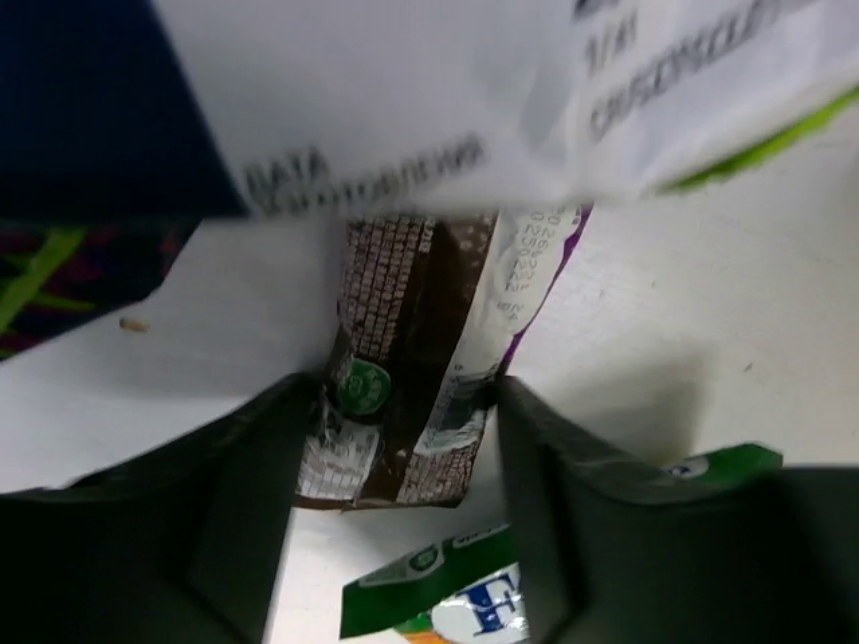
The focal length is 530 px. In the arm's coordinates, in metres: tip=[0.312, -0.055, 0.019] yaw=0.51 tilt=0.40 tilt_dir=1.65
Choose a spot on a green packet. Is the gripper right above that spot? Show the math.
Green packet: at (451, 593)
Going straight down, the gripper lands at: (400, 386)
Gap right in the picture ≈ 0.011 m
Gap up in the picture ≈ -0.061 m
Picture right, in the arm's axes = (cos(yaw), sin(yaw)) = (cos(0.51), sin(0.51)) = (0.873, 0.488)
Picture up, in the arm's axes = (-sin(yaw), cos(yaw)) = (-0.488, 0.873)
Move = gap right × picture right + gap up × picture up = 0.011 × (0.873, 0.488) + (-0.061) × (-0.488, 0.873) = (0.039, -0.048) m
Target = tip + move = (0.312, -0.055) + (0.039, -0.048) = (0.351, -0.103) m
Length of the move = √(0.039² + (-0.048)²) = 0.062 m
Lined up (within 0.02 m)? 0.062 ≥ 0.02, so no
